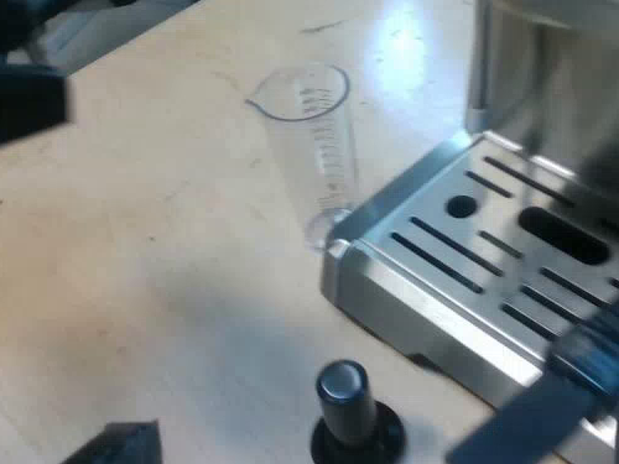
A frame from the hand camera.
[request] Please check if the small dark knob at <343, 387>'s width goes beyond 0.046 m.
[reply] No
[request] I want to know how far the espresso machine is from the camera. Report lengths in metres. Number only.
[reply] 0.396
[request] How long would a straight line from the espresso machine at <560, 259> to the small dark knob at <343, 387> be? Report lengths in metres. Number only.
[reply] 0.137
